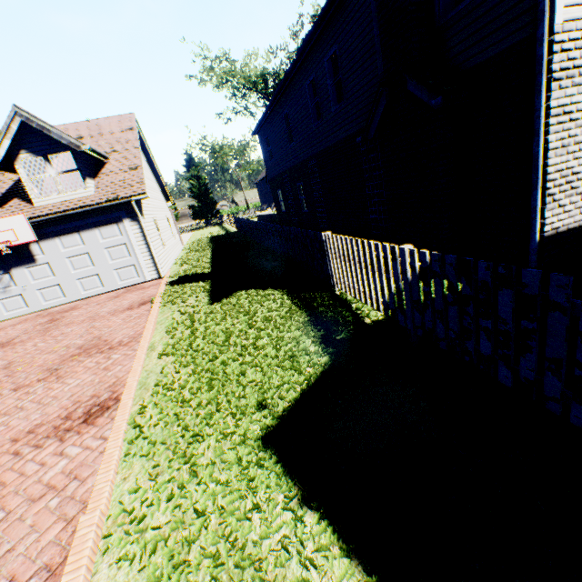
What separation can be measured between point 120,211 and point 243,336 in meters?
9.49

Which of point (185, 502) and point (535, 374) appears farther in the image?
point (185, 502)

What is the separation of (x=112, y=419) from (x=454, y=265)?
5.02 metres

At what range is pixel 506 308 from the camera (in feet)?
8.54

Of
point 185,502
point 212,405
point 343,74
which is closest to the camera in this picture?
point 185,502

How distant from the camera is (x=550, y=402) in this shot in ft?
8.11

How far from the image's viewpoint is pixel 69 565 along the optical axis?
255cm

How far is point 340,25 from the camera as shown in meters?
8.52

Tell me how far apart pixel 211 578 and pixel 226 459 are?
1.02m

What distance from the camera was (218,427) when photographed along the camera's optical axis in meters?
3.72

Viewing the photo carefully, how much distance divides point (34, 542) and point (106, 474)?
733 millimetres

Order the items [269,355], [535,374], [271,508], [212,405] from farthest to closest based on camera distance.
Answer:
1. [269,355]
2. [212,405]
3. [271,508]
4. [535,374]

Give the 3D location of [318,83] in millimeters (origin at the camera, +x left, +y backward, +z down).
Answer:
(-1025, -10758, -7682)

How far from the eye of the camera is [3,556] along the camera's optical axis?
280 centimetres

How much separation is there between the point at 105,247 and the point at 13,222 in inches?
116

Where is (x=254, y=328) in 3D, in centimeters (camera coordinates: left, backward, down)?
(74, -584, 76)

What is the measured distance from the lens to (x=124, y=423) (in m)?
4.13

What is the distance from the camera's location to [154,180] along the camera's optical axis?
18.4 m

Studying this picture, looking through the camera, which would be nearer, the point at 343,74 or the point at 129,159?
the point at 343,74

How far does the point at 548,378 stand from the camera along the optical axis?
7.95ft

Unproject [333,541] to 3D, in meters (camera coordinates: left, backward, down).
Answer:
(-0.34, -2.37, 2.04)

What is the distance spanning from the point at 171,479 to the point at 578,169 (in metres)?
7.48

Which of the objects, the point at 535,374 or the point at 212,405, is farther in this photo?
the point at 212,405
